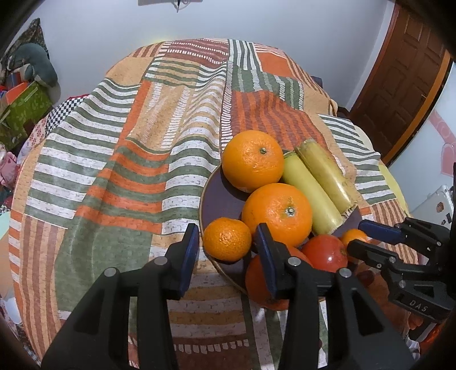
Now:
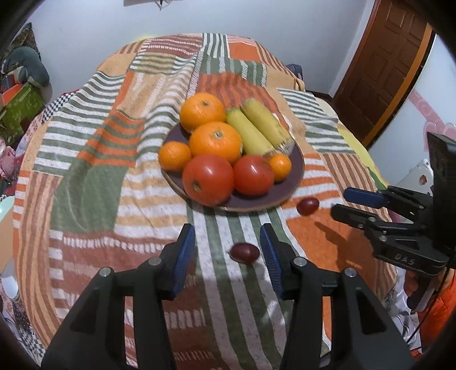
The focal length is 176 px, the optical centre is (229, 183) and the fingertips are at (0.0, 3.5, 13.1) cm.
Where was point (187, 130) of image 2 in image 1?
[234, 185]
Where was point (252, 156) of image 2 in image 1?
[325, 237]
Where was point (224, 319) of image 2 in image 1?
out of view
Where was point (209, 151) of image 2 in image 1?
[278, 237]
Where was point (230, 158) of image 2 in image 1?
[300, 242]
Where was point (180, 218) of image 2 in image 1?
[235, 314]
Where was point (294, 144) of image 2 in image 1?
[357, 206]
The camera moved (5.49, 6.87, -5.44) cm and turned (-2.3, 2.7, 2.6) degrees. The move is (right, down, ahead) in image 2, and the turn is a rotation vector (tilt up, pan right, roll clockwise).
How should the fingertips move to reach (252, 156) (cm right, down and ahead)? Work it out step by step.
Same point in image 1: (325, 237)
Lens distortion: too large to triangulate
Depth ≈ 17.8 cm
Right of the camera = (x - centre x) · depth / focal length = (252 - 229) · 17.8 / 176 = 2.3 cm
Down from the camera = (y - centre y) · depth / focal length = (156 - 183) · 17.8 / 176 = -2.7 cm
Offset = (right, down, depth) - fingertips = (2.3, -2.7, 17.8) - (0.0, 3.5, 13.1) = (2.3, -6.2, 4.7) cm
Between the fingers? no
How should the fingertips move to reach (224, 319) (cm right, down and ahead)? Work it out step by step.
Same point in image 1: out of view, so can't triangulate
Depth ≈ 11.3 cm
Right of the camera ≈ -0.4 cm
Down from the camera ≈ 11.3 cm
Offset = (right, down, depth) - fingertips = (-0.4, 11.3, 11.3) - (0.0, 3.5, 13.1) = (-0.4, 7.8, -1.8) cm
Between the fingers? no
